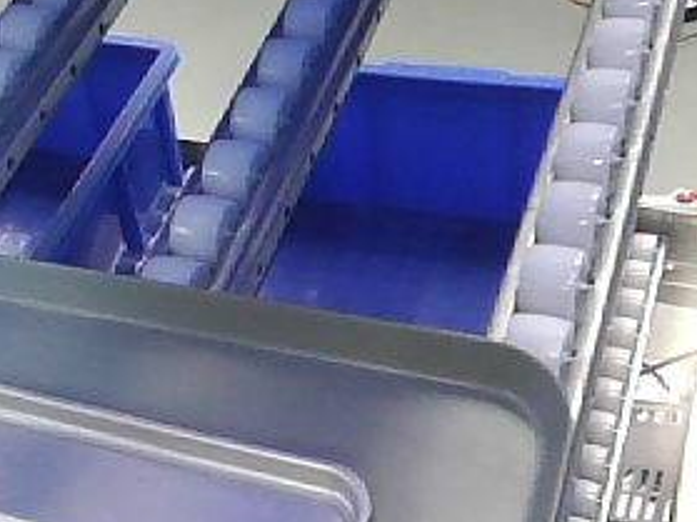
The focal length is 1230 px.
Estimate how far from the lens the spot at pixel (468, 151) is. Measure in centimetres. About 110.8 centimetres.
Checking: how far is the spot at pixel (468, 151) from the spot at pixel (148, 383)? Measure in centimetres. About 71.5 centimetres.
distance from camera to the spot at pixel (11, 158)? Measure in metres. About 0.588 metres.
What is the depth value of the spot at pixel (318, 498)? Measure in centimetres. About 39.3 centimetres.
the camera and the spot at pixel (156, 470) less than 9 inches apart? No.
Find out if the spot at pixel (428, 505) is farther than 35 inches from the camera No.
